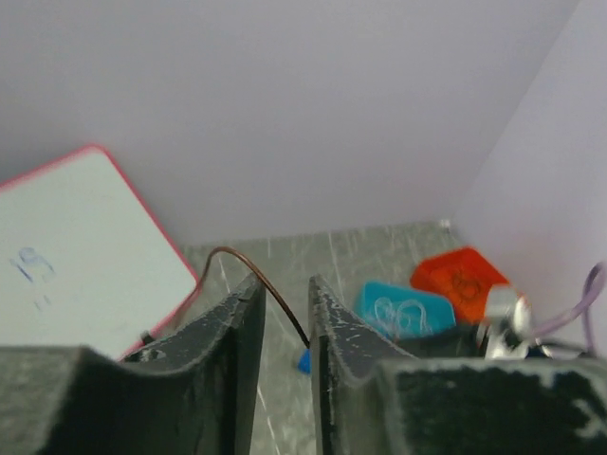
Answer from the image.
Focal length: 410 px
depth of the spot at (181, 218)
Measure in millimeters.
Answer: The depth is 810 millimeters.
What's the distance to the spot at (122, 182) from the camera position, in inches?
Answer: Around 26.4 inches.
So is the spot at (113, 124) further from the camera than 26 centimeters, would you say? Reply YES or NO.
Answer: YES
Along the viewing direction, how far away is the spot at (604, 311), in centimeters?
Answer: Estimated at 78.4 centimeters.
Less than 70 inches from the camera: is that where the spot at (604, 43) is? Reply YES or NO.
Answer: YES
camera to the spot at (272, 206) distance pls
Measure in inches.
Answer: That's 34.2 inches.
